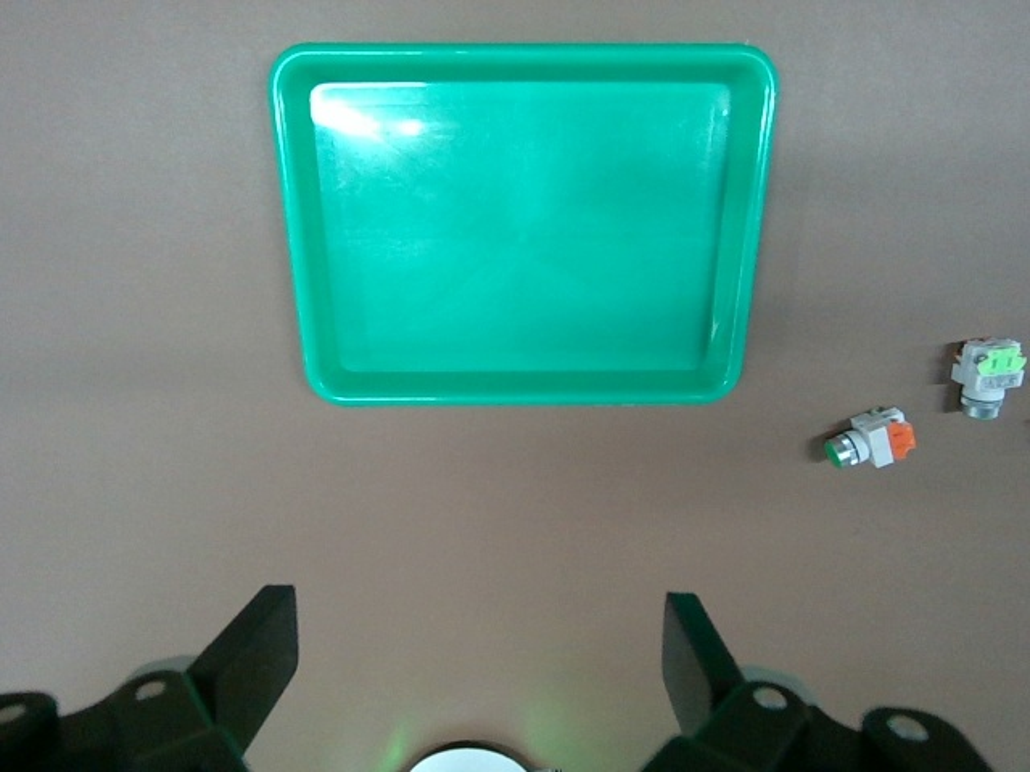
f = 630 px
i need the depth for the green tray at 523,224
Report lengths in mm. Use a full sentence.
The green tray at 523,224 appears at a camera distance of 464 millimeters.
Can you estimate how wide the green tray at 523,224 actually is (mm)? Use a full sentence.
The span of the green tray at 523,224 from edge to edge is 336 millimeters.
